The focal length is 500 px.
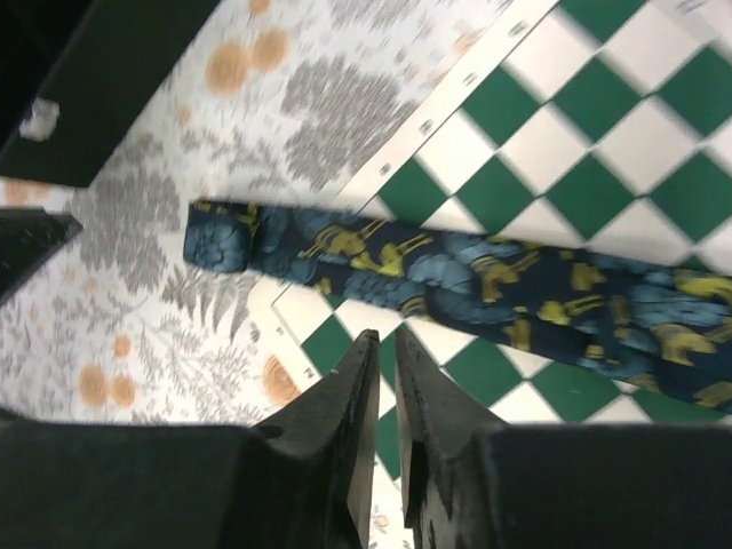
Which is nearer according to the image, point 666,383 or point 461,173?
point 666,383

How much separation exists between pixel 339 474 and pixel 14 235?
266mm

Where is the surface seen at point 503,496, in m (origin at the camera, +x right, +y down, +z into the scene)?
(0.010, 0.016, 0.034)

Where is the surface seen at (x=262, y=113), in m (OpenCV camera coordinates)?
(-0.075, -0.117, 0.366)

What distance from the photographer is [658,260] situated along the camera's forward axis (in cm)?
24.9

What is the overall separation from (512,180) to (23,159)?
1.204ft

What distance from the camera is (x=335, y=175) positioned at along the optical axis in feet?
1.112

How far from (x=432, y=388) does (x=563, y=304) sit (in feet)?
0.606

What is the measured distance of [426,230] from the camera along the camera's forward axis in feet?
0.972

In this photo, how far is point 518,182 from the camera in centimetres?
28.2

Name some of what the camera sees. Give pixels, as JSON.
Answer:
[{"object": "tie", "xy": [494, 280]}]

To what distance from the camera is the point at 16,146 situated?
1.247 ft

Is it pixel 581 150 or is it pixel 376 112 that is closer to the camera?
pixel 581 150

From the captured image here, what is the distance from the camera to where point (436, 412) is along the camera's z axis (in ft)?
0.278

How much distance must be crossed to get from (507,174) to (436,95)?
68 mm

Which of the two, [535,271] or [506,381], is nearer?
[535,271]

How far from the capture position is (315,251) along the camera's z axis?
33.0 cm

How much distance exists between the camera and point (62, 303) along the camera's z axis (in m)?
0.475
